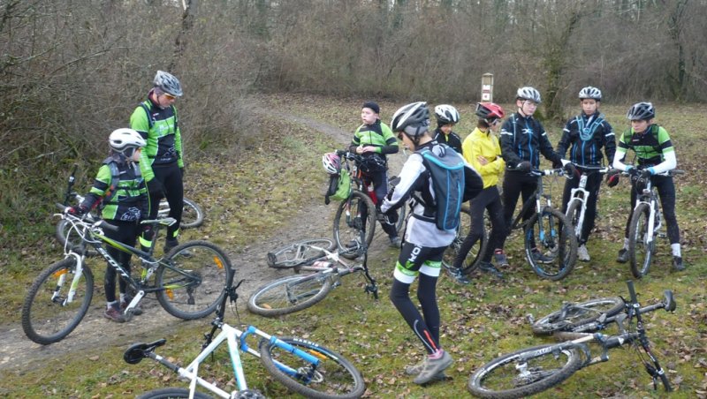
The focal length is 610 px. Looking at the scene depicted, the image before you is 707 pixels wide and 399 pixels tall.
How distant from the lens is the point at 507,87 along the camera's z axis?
30344 mm

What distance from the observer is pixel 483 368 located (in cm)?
501

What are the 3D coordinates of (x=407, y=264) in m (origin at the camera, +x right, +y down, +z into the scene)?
(0.44, 0.53, 4.94)

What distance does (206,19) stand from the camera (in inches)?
652

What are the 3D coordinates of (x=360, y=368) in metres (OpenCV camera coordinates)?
(0.06, 1.53, 5.52)

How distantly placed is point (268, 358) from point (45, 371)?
2.12 metres

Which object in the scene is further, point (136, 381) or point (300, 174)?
point (300, 174)

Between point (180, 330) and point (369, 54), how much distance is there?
27835 millimetres

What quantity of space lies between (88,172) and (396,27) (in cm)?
2570

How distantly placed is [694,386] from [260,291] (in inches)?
166

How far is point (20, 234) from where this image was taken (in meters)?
8.47

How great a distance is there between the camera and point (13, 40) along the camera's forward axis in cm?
870

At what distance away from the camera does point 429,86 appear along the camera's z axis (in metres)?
31.0

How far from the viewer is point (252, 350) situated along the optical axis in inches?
187

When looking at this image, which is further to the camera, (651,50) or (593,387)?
(651,50)

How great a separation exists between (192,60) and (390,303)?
10.5 metres

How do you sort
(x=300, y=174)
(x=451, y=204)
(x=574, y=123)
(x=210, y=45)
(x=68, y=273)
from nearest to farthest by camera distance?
(x=451, y=204)
(x=68, y=273)
(x=574, y=123)
(x=300, y=174)
(x=210, y=45)

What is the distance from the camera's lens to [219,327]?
14.9 feet

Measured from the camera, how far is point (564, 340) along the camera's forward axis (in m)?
5.51

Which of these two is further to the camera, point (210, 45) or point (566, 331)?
point (210, 45)

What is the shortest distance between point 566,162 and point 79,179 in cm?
744

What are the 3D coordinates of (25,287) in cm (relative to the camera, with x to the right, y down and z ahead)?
(-391, 105, 725)

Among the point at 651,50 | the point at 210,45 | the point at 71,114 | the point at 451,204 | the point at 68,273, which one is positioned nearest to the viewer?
the point at 451,204
